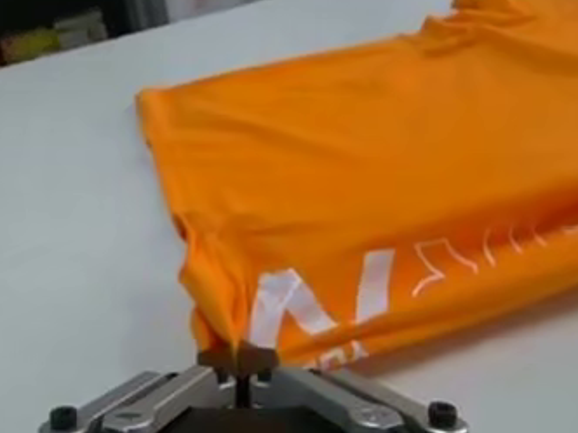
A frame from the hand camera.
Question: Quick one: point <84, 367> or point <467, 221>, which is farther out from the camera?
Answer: point <467, 221>

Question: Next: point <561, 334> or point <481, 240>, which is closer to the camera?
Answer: point <561, 334>

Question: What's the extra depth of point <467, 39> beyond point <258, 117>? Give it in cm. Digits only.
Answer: 7.6

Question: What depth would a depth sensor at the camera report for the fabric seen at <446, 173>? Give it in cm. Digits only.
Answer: 34.3

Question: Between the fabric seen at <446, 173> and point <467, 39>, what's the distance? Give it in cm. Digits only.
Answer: 19.7

